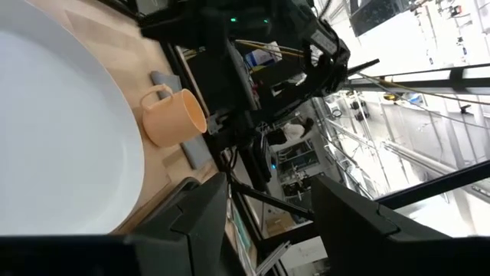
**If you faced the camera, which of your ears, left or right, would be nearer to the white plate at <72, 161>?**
right

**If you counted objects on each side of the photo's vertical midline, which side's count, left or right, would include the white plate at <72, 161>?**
left

